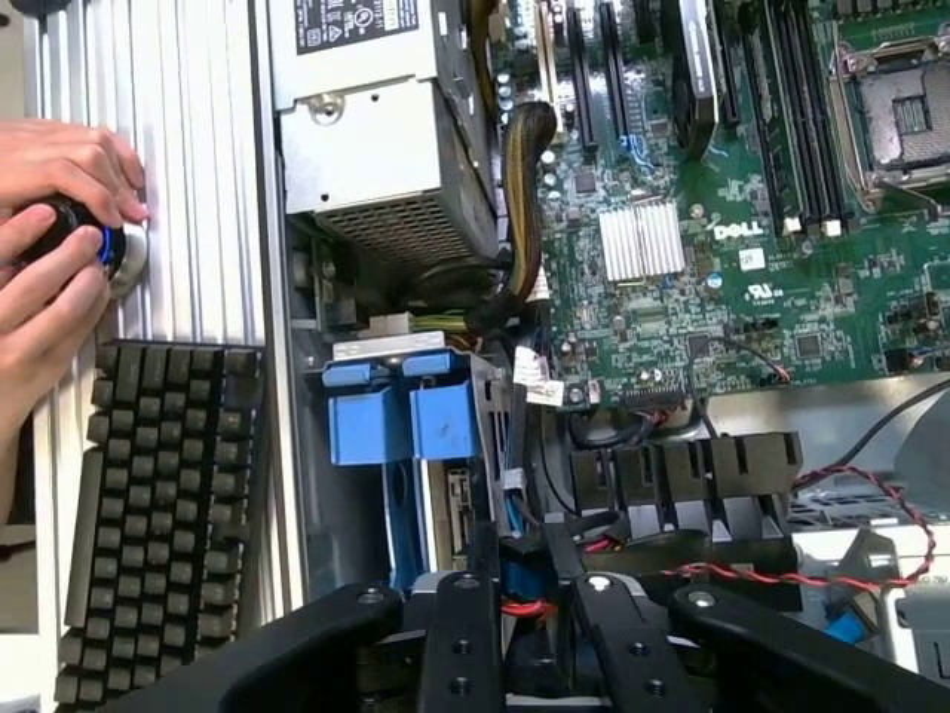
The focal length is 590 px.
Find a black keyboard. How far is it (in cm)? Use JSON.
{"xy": [156, 505], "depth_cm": 38.1}
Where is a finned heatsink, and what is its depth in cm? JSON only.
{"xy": [641, 241], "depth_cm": 34.0}
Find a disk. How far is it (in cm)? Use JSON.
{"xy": [450, 514], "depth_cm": 22.0}
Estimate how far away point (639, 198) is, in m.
0.349
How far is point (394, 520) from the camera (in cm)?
24.5
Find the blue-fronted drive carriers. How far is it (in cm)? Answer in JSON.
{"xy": [444, 422], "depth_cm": 21.7}
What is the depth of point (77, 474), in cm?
43.0
